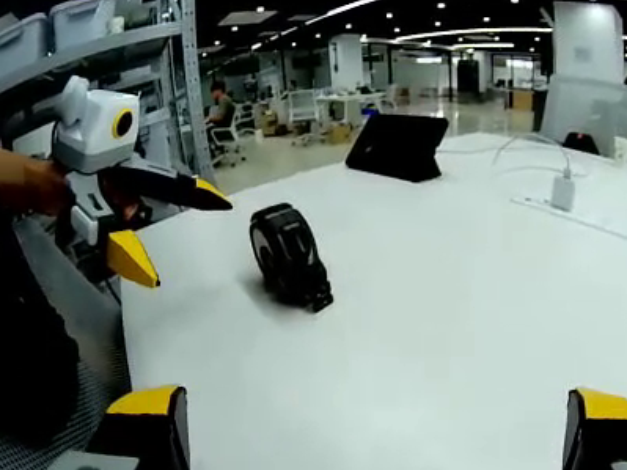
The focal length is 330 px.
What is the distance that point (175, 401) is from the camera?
0.10 metres

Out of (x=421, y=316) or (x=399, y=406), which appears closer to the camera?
(x=399, y=406)

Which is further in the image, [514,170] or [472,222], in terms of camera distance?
[514,170]

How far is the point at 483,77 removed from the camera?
4.30m

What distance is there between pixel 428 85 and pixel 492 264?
5.09 meters

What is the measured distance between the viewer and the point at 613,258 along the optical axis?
28.4cm

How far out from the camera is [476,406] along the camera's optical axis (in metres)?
0.18

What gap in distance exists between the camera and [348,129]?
434.3cm

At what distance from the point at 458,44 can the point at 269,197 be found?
17.304ft

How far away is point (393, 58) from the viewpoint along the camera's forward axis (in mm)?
4637

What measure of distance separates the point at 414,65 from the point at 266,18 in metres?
2.60

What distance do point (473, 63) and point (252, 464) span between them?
18.154 ft

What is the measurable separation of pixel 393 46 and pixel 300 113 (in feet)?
6.20

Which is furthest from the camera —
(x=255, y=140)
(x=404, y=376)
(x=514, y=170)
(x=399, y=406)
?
(x=255, y=140)

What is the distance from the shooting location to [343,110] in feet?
15.07

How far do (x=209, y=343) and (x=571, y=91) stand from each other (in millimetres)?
1305

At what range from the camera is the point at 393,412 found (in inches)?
7.73

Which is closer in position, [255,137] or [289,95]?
[289,95]

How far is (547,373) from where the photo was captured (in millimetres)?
187

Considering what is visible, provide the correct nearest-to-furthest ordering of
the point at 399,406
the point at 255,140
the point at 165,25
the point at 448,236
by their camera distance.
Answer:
the point at 399,406
the point at 448,236
the point at 165,25
the point at 255,140

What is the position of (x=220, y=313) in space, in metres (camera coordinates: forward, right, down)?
(0.329, -0.097, 0.080)

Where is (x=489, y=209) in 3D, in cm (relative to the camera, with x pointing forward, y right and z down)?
(45.2, 26.4, -3.8)

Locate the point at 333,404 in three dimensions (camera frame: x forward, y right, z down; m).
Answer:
(0.212, 0.010, 0.119)
